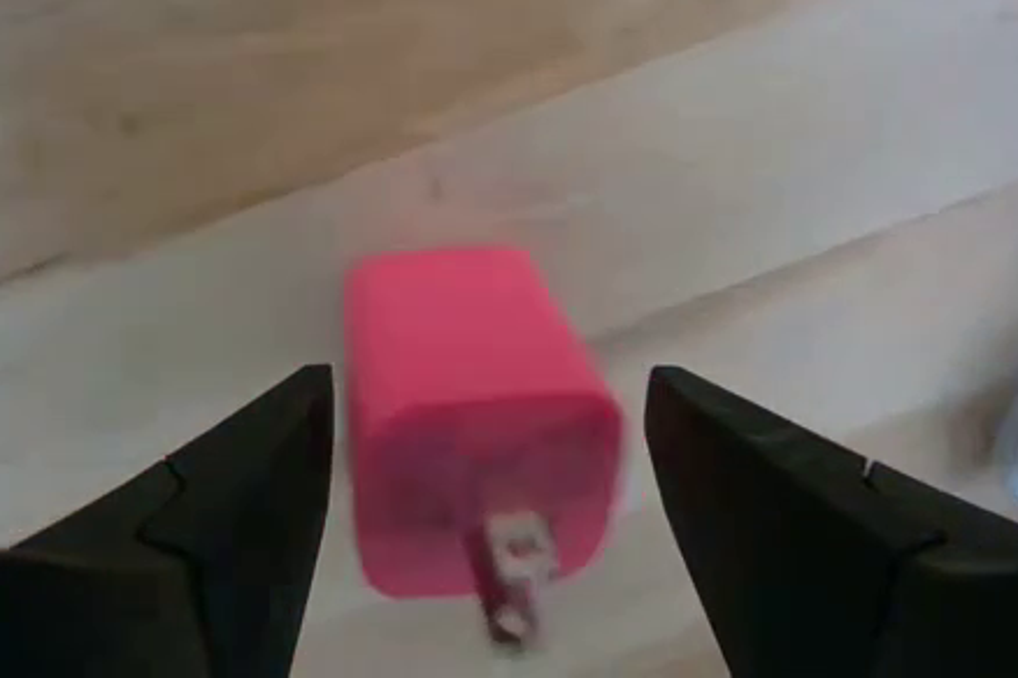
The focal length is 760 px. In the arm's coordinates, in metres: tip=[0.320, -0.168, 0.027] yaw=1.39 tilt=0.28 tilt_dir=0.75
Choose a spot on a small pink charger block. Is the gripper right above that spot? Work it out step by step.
Small pink charger block: at (475, 412)
Spot straight below the gripper: (494, 398)
Gap right in the picture ≈ -0.008 m
Gap up in the picture ≈ 0.014 m
Picture right, in the arm's axes = (cos(yaw), sin(yaw)) = (cos(1.39), sin(1.39)) = (0.180, 0.984)
Picture up, in the arm's axes = (-sin(yaw), cos(yaw)) = (-0.984, 0.180)
Move = gap right × picture right + gap up × picture up = -0.008 × (0.180, 0.984) + 0.014 × (-0.984, 0.180) = (-0.015, -0.005) m
New position = tip + move = (0.320, -0.168) + (-0.015, -0.005) = (0.305, -0.173) m
Length of the move = √((-0.015)² + (-0.005)²) = 0.016 m
Lined up (within 0.02 m)? 0.016 < 0.02, so yes
